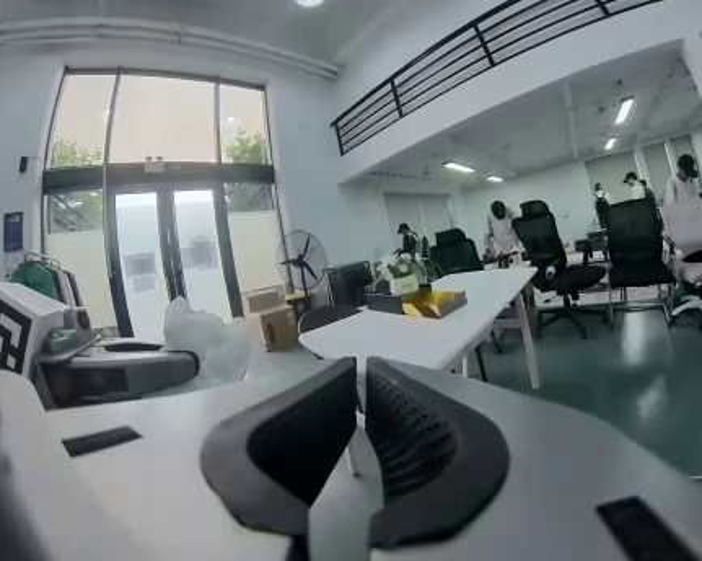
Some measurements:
Which one's further back, the surface at column 333, row 284 or the surface at column 551, row 191? Return JSON.
Answer:
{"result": "surface at column 551, row 191"}
please estimate depth for the surface at column 142, row 220
Measure in m. Return JSON.
Answer:
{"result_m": 2.74}
Estimate, in the real 3D scene, the distance from the surface at column 442, row 155 to the surface at column 551, row 191. Measure in m. Return JSON.
Answer:
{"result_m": 3.37}
How far is the surface at column 344, row 189 from where the picture was taken? Measure in m. Return JSON.
Answer:
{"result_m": 4.47}
How far is the surface at column 582, row 234 from me, looking through this camera? Measure in m. Return JSON.
Answer:
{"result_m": 4.56}
